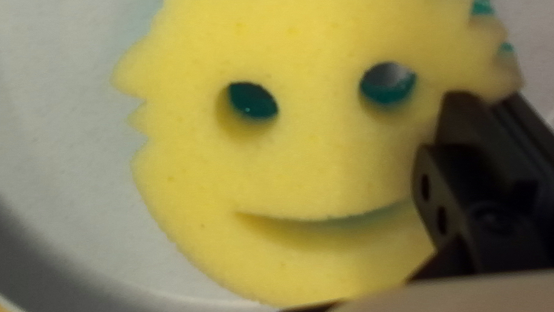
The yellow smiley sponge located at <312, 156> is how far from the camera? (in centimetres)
Approximately 15.9 centimetres.
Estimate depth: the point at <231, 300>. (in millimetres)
Approximately 241 millimetres.
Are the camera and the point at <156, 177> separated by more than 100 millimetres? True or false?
True.
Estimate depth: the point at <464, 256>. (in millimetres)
Approximately 111 millimetres.
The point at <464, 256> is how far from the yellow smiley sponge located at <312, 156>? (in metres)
Approximately 0.056 metres.
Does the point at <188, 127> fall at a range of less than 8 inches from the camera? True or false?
True.
